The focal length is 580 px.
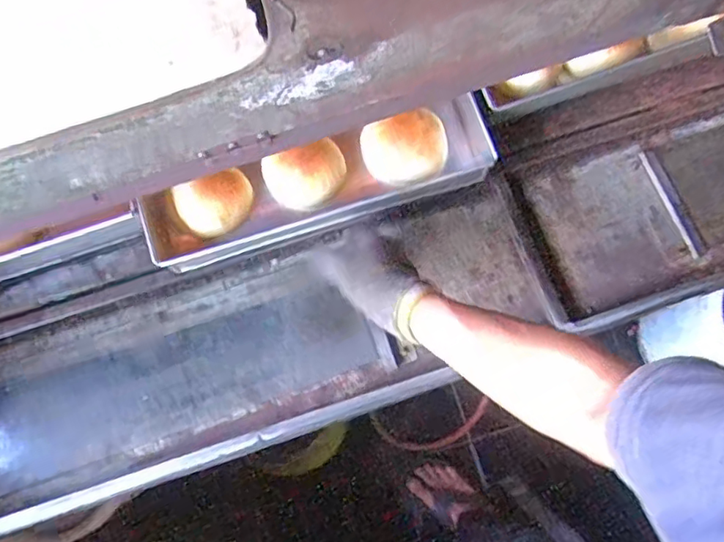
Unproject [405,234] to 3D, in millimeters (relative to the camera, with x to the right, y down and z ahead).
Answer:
(55, -46, 730)

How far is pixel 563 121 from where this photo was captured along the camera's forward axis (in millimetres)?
744

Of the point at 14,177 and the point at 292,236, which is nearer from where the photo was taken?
the point at 14,177

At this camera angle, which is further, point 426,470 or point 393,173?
point 426,470

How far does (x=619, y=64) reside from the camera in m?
0.720

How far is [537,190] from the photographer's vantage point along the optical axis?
74.7 cm

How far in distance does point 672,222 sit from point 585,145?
147 mm

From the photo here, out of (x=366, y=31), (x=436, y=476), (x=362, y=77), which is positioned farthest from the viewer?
(x=436, y=476)

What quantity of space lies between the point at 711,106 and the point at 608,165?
16.1 centimetres

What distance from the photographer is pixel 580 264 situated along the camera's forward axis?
0.733 m

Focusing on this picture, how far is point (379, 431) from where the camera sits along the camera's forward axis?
130.4 centimetres

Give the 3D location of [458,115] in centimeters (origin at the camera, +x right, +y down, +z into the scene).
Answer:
(12.3, -19.8, 73.5)

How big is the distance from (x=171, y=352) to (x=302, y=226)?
8.88 inches

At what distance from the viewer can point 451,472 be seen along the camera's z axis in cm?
128.9

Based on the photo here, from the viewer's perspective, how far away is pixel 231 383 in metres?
0.705

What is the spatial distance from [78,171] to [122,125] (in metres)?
0.067

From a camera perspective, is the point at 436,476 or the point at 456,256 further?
the point at 436,476

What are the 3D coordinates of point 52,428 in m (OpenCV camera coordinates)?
(-0.377, 0.192, 0.702)

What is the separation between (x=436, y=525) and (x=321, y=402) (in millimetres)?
699

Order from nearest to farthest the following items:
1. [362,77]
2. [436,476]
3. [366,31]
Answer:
[366,31]
[362,77]
[436,476]

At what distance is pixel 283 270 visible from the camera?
2.432 feet

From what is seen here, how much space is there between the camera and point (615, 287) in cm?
72.2

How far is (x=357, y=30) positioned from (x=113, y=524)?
113.6cm
